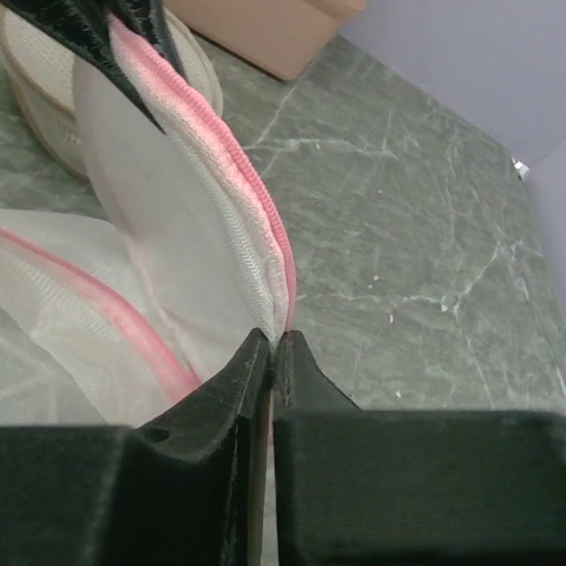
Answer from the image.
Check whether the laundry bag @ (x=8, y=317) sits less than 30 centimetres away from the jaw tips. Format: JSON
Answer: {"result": true}
